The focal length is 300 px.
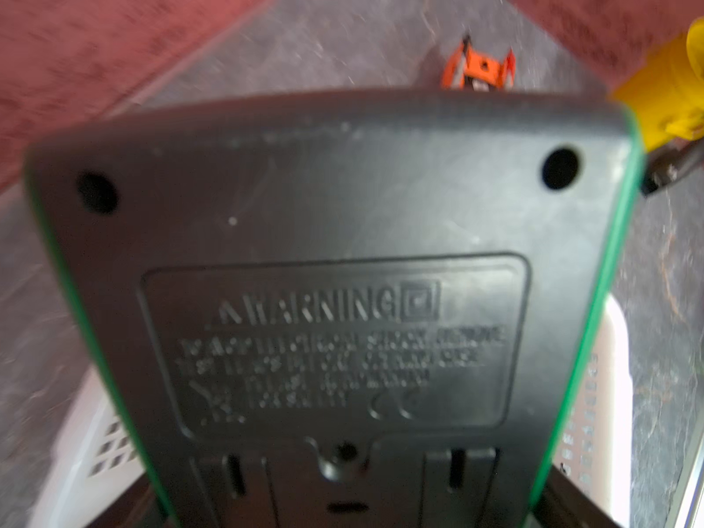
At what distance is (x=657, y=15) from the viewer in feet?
1.38

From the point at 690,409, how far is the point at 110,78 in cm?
74.6

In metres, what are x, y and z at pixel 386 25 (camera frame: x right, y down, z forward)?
(0.048, -0.306, 0.405)

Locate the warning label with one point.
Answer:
(332,274)

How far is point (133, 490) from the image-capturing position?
6.5 cm

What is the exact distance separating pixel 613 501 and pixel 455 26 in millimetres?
522

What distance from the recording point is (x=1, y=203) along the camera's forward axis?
27.6 cm

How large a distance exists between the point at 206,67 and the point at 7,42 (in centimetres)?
16.0

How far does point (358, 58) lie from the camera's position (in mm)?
384

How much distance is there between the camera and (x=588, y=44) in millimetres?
488

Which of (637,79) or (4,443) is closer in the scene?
(4,443)

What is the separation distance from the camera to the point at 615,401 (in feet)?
0.73

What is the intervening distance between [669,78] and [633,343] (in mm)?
286

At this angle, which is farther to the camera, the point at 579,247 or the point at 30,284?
the point at 30,284

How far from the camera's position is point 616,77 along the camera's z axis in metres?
0.48

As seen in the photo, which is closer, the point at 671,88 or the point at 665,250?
the point at 671,88

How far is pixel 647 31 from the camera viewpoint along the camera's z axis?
0.44 m

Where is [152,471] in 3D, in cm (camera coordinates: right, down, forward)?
(-3.8, 3.7, 5.6)
